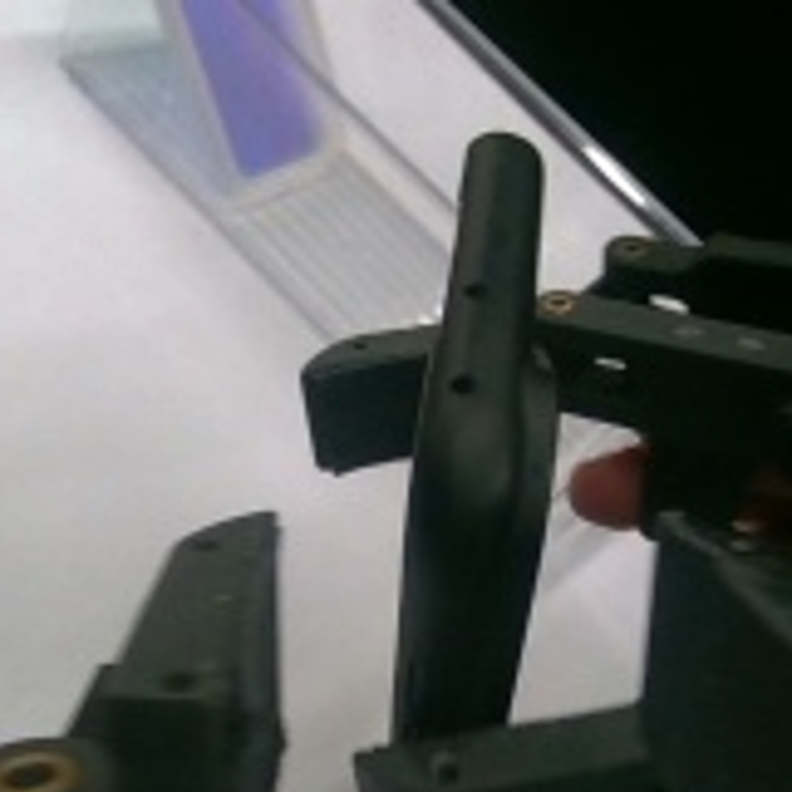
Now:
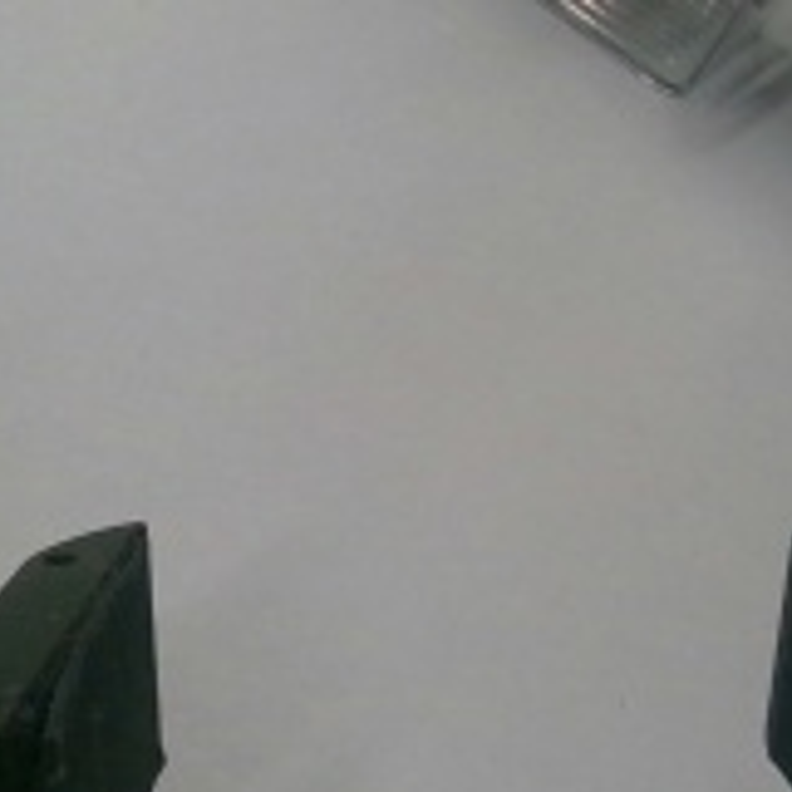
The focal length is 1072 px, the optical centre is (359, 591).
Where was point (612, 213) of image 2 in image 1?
hidden
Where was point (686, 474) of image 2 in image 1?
out of view
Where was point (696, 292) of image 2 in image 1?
hidden
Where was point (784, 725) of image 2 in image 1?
on the gripper
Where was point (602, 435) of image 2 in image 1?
out of view
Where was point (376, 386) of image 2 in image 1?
out of view
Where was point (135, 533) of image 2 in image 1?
on the gripper
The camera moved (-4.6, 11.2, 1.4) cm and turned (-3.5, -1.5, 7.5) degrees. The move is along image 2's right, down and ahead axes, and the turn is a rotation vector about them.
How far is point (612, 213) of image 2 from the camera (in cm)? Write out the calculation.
Match in image 1: hidden, so can't triangulate
Estimated depth ≈ 30.2 cm
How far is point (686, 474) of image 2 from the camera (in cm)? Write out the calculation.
Match in image 1: out of view, so can't triangulate
Estimated depth ≈ 25.2 cm
